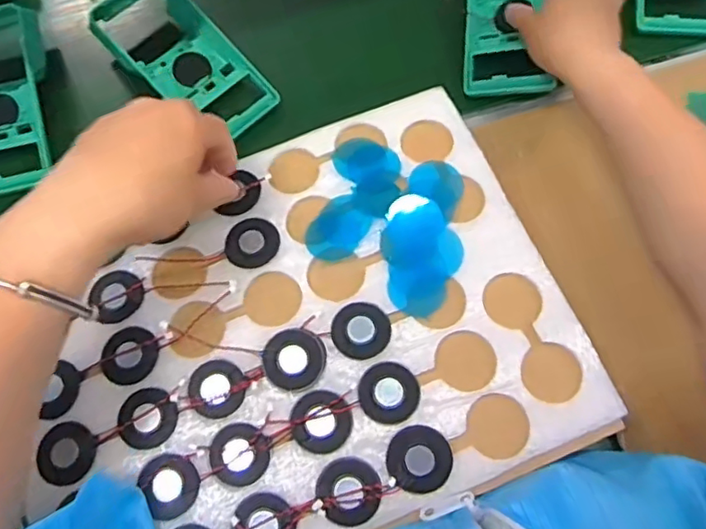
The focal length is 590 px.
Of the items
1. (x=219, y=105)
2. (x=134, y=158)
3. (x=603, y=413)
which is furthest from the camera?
(x=219, y=105)

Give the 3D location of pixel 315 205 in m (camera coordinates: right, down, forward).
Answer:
(-0.024, -0.038, 0.381)

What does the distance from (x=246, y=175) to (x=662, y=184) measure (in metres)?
0.282

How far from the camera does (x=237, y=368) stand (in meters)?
0.345

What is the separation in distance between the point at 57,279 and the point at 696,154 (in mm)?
380

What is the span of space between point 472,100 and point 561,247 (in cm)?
16.0

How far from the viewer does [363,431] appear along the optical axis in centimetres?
32.9

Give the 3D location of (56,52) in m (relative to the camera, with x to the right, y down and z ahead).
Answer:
(-0.296, -0.212, 0.592)

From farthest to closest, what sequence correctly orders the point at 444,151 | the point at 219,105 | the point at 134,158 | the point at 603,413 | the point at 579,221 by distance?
the point at 219,105
the point at 579,221
the point at 444,151
the point at 603,413
the point at 134,158

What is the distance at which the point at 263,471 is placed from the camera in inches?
12.79

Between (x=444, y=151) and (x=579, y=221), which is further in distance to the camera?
(x=579, y=221)

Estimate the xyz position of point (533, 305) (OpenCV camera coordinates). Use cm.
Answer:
(10.7, 2.4, 35.3)

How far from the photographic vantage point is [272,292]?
0.360 meters

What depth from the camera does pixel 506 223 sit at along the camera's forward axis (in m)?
0.369

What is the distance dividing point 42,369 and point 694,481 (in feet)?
1.112

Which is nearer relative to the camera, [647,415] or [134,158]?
[134,158]

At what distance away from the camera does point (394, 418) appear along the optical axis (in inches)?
13.04

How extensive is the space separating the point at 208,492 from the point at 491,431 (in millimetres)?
160

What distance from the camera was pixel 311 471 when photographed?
1.061ft

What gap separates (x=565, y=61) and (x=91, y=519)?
1.406 ft

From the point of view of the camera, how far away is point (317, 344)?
0.344 meters

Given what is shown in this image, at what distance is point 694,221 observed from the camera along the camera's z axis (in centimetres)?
39.1

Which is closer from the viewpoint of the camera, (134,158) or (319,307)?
(134,158)
